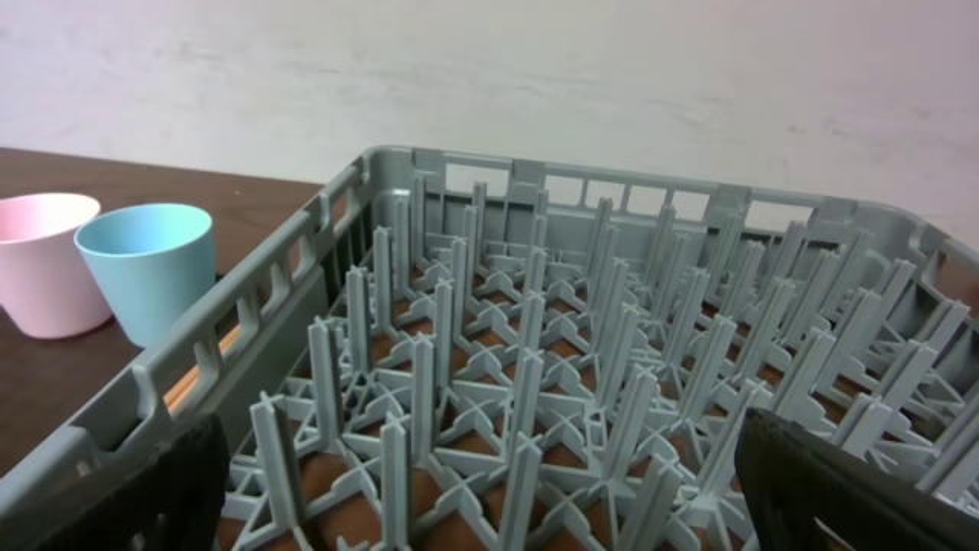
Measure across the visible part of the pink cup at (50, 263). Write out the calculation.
Physical size: about 10.3 cm
Endpoints: (44, 193), (58, 338)
Size in pixels = sqrt((58 - 44)^2 + (338 - 193)^2) = 146 px
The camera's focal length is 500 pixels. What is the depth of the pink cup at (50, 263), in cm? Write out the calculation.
Distance = focal length * physical size / size in pixels = 500 * 10.3 / 146 = 35.3 cm
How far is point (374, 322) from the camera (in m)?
0.38
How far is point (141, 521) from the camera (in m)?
0.07
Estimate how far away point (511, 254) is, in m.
0.49
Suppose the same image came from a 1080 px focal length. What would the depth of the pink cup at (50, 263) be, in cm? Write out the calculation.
Distance = focal length * physical size / size in pixels = 1080 * 10.3 / 146 = 76.2 cm
